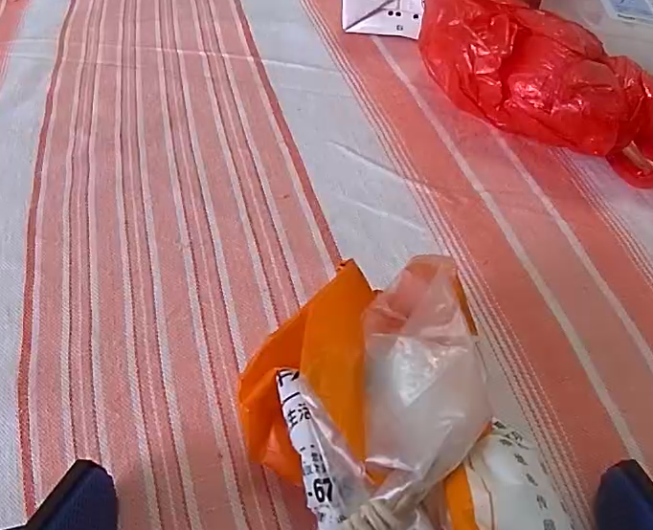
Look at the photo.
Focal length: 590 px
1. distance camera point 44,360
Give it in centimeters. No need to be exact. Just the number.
13
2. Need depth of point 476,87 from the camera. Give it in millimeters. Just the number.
169
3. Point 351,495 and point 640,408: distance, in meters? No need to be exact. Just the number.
0.08
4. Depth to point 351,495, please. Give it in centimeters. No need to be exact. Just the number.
8
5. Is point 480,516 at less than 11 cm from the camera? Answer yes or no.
Yes
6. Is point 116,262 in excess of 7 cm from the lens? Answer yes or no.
Yes
